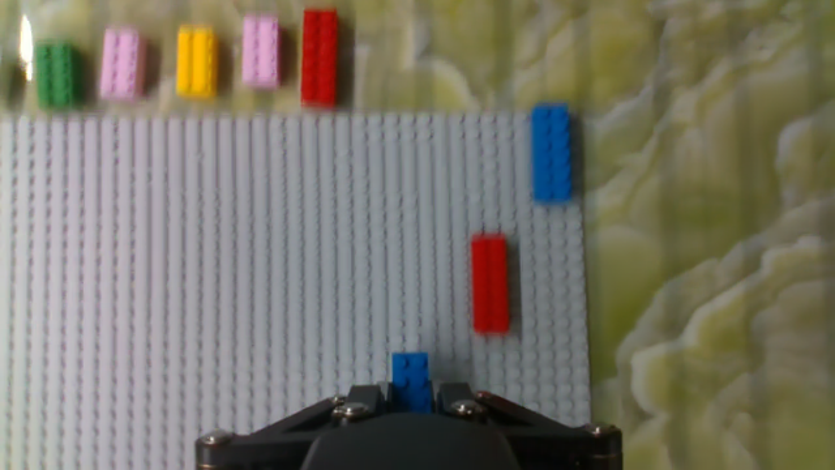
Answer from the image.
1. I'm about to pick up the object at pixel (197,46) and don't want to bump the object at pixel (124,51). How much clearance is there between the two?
1.7 cm.
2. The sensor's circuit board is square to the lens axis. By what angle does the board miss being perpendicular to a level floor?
86 degrees.
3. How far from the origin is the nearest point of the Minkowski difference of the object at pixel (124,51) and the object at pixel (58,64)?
1.0 cm.
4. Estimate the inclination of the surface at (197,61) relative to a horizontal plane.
5 degrees.
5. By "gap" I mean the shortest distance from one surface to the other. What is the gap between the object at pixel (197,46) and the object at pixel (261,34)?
1.2 cm.
